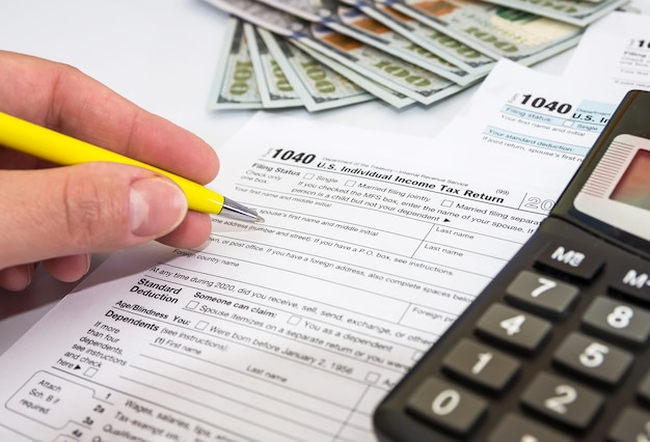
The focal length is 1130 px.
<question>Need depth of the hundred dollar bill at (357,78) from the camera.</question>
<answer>0.691 meters.</answer>
